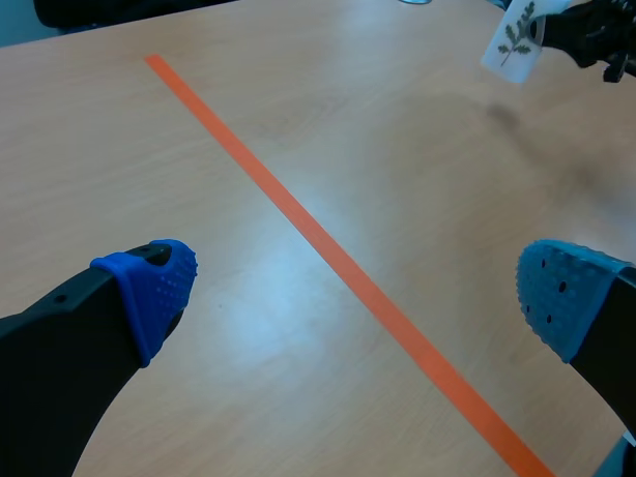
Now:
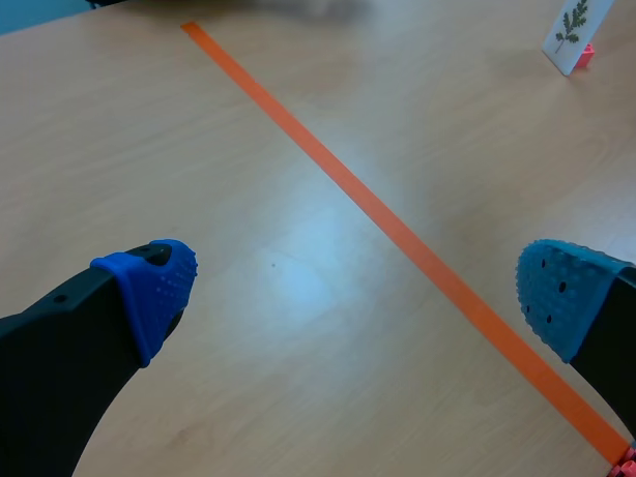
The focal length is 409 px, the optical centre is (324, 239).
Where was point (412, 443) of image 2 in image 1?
out of view
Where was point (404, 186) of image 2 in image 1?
[359, 227]
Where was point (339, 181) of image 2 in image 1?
[294, 220]
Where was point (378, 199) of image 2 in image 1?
[333, 239]
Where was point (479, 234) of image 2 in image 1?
[431, 277]
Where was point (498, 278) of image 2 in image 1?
[449, 323]
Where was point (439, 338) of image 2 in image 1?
[389, 385]
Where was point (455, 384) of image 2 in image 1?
[403, 434]
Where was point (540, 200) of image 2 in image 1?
[491, 244]
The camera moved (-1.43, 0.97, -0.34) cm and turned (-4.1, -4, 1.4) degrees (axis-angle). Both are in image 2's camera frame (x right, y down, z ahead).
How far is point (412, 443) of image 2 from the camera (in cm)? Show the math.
Same point in image 1: out of view, so can't triangulate
Estimated depth ≈ 24.8 cm
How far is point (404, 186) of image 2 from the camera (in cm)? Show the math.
Same point in image 1: (359, 227)
Lens distortion: small
Without the rotation = (359, 227) rotated by (4.1, 4, -1.4) degrees = (388, 196)
Disparity in x = 388 - 404 = -16 px
Pixels from centre = 388 - 324 = 64 px
Depth = (focal length · move right - pixels from centre · move ahead) / disparity = (409 · (-1.43) - 64 · (-0.34)) / (-16) = (-584.87 - (-21.76)) / (-16) = -563.11 / (-16) = 35.2 cm
